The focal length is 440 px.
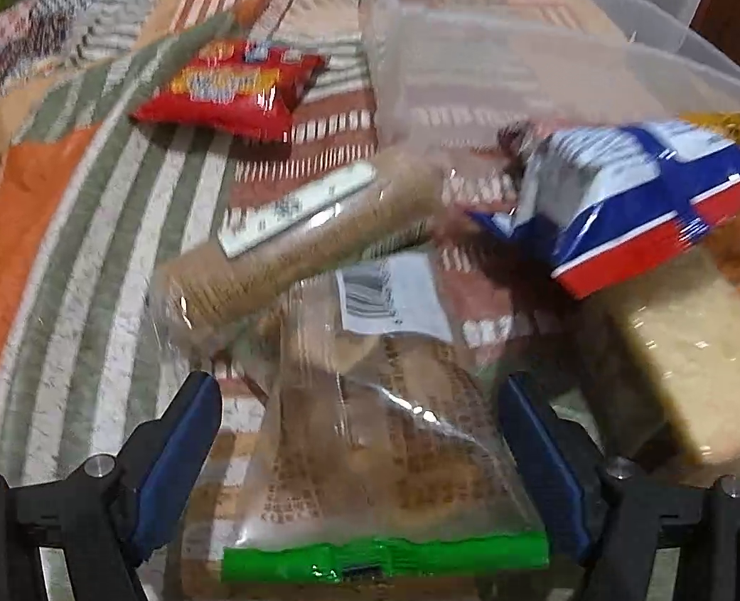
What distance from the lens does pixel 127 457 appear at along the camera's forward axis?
7.2 centimetres

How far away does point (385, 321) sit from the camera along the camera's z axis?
0.363ft

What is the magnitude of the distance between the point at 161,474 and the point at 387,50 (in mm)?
181

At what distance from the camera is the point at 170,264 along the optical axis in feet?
0.450

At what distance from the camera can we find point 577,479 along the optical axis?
7.2 centimetres

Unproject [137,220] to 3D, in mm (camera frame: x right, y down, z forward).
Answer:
(-111, -36, 184)

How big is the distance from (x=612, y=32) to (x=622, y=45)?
0.596 ft

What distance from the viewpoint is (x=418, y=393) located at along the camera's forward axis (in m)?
0.099

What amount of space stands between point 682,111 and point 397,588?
0.916 feet

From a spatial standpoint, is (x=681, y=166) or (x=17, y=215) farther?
(x=17, y=215)

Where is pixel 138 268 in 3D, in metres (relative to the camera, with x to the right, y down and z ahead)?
(-0.101, -0.012, 0.171)

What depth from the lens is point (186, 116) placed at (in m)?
0.204

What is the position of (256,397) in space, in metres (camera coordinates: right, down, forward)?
(-0.039, 0.034, 0.145)

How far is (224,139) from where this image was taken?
0.744 feet

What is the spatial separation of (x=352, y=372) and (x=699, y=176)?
0.111 meters

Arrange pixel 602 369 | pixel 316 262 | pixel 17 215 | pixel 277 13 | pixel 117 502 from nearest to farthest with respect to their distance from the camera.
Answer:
pixel 117 502, pixel 602 369, pixel 316 262, pixel 17 215, pixel 277 13

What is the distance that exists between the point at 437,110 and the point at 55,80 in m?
0.329

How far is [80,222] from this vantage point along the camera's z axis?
0.532ft

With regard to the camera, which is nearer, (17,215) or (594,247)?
(594,247)

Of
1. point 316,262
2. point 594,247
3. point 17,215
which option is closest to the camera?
point 594,247

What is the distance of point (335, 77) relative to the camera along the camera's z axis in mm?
270

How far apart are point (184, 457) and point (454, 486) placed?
0.056 meters

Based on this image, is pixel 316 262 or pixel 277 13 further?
pixel 277 13
